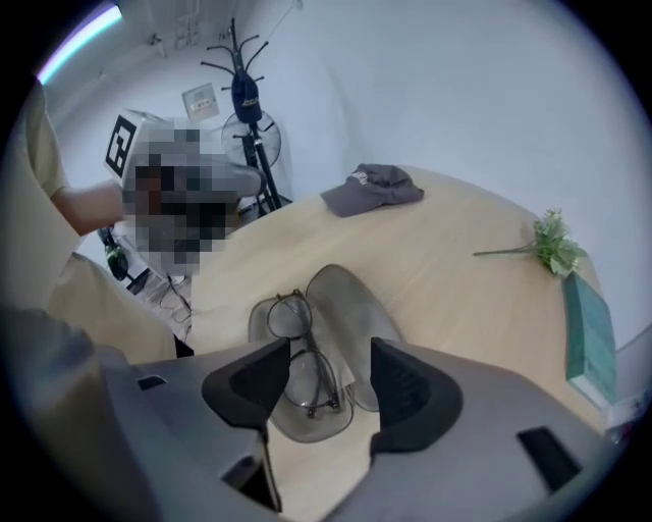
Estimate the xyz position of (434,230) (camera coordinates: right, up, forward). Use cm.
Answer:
(24.4, 7.2, 31.1)

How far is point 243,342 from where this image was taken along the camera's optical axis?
0.201 meters

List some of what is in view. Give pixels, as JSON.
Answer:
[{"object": "open glasses case", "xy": [348, 303]}]

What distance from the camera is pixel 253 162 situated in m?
0.879

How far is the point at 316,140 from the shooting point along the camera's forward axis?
1.263 meters

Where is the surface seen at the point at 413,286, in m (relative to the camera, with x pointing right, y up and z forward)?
(0.135, -0.039, 0.226)

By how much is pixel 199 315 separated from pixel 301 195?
2.156 m

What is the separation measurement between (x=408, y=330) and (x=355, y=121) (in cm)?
125.9

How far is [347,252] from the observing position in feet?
0.984

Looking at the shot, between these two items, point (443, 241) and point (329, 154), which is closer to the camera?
point (443, 241)

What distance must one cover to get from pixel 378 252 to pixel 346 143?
3.830 ft

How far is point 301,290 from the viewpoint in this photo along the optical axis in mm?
254

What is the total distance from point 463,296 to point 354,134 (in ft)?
4.001

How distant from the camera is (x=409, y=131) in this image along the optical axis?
62.8cm

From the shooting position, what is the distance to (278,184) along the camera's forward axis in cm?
248.3

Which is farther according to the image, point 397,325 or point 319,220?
point 319,220

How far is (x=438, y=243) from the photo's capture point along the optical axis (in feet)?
0.929

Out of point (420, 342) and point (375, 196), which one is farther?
point (375, 196)
